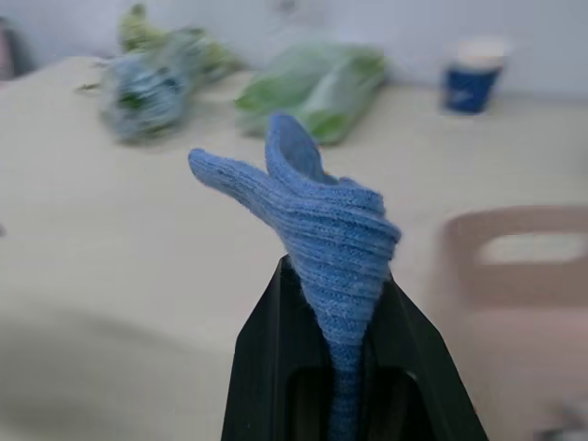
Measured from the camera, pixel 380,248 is 6.5 centimetres away.
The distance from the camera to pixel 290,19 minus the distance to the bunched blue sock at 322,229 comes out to 54.0 centimetres.
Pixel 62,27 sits 81.3 centimetres from the camera.
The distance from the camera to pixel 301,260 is 6.8 centimetres.
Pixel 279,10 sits 60.3 centimetres from the camera.
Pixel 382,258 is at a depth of 6.6 centimetres.
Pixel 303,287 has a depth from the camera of 6.8 centimetres.
